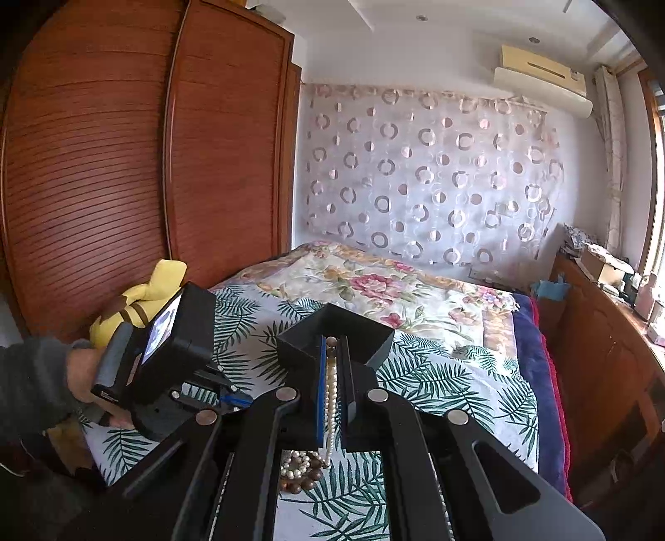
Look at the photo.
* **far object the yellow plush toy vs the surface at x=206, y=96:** the surface at x=206, y=96
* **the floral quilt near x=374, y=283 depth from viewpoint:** 51.0 inches
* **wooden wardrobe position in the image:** x=125, y=166
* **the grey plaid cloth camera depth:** not in view
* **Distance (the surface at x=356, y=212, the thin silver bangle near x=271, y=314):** not visible
